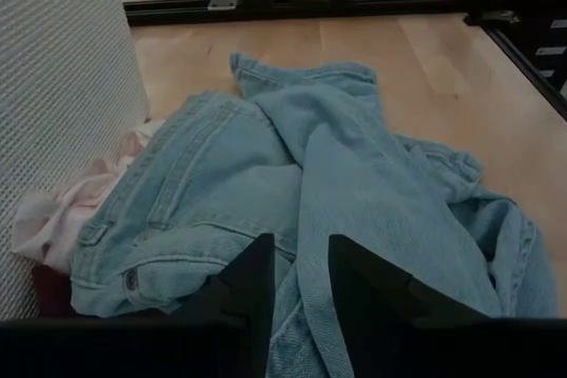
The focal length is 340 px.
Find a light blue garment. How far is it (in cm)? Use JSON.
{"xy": [280, 162], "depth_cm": 24.7}
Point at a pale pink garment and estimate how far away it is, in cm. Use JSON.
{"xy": [54, 214], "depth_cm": 21.1}
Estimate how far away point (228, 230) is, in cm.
17.2
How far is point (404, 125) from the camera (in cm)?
36.3
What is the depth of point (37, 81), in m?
0.216
